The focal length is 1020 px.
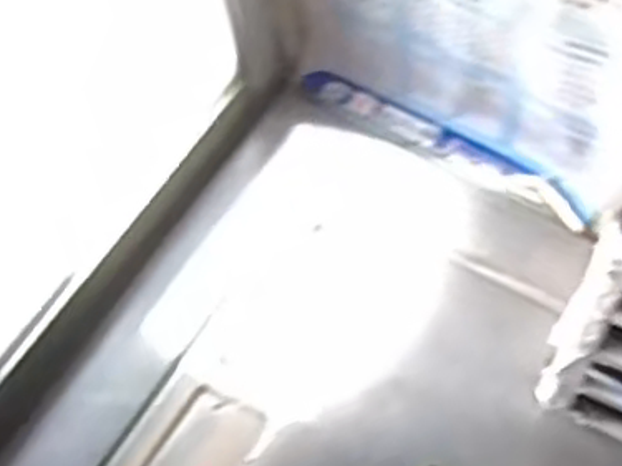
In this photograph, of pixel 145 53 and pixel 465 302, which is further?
pixel 145 53

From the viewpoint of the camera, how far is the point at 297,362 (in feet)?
2.79

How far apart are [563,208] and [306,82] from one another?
0.905 ft

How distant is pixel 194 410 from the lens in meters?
0.84

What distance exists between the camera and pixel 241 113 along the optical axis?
951 mm

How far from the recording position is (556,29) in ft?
2.46

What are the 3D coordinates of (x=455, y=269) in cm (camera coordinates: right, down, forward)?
(12.5, 3.2, 87.7)

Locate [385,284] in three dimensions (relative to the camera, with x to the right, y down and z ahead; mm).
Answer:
(65, 44, 878)

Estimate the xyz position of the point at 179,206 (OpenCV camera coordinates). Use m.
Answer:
(-0.118, -0.024, 0.939)

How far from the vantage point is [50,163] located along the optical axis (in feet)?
3.09

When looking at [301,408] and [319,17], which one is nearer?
[301,408]

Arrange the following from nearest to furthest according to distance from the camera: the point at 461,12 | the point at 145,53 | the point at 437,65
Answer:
the point at 461,12 → the point at 437,65 → the point at 145,53

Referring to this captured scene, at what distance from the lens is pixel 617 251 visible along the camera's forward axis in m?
0.60

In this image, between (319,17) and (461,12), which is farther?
(319,17)

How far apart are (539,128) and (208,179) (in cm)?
30.8

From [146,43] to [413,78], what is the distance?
0.829 ft

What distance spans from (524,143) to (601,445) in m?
0.28

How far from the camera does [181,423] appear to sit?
835 millimetres

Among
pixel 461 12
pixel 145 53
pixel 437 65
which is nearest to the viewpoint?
pixel 461 12

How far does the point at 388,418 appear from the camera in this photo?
0.82m

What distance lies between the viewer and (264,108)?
980 millimetres

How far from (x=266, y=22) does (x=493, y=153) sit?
233 millimetres

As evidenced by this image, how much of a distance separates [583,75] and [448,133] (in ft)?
0.61
